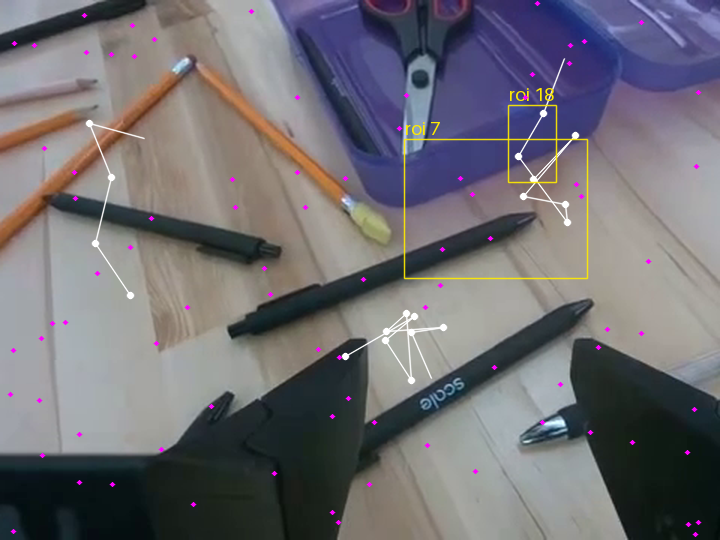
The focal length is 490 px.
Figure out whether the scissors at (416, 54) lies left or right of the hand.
Left.

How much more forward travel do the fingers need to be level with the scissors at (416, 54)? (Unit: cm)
22.3 cm.

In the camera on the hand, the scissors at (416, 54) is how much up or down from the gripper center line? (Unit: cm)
Up 7.6 cm.

